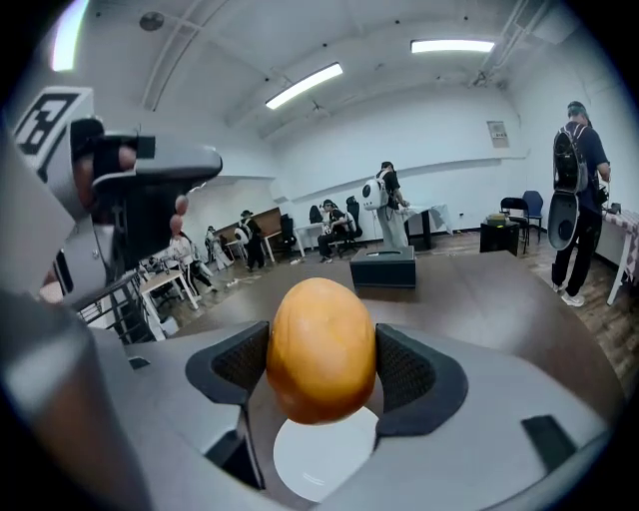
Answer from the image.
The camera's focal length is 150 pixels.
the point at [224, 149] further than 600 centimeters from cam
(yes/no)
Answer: No
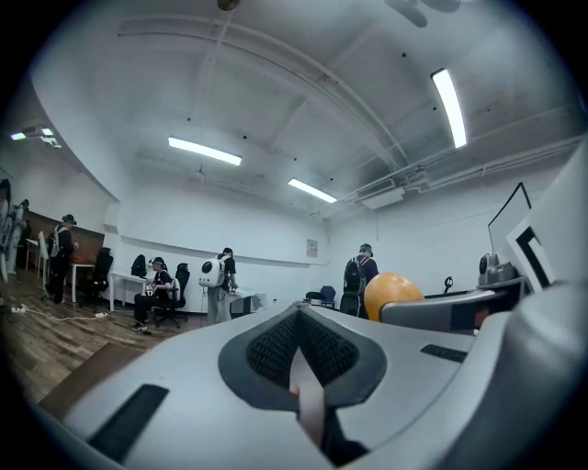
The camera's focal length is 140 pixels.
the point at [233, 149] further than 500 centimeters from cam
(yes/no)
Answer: No
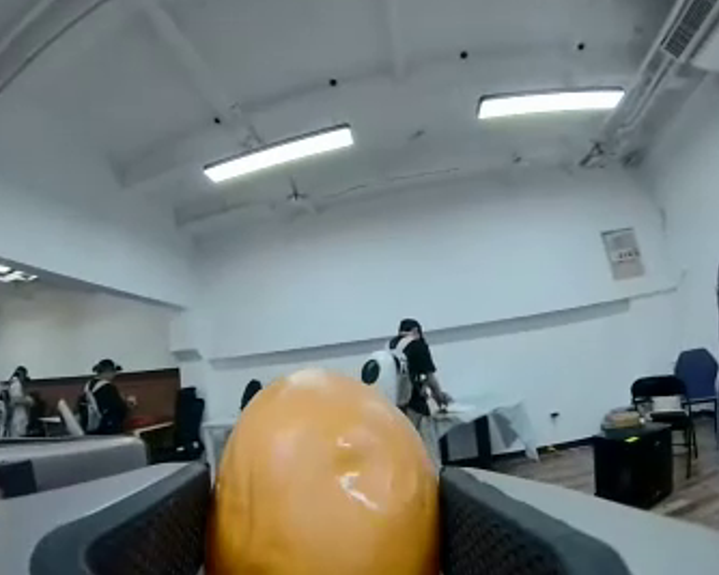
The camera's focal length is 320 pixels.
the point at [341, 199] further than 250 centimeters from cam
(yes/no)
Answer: Yes
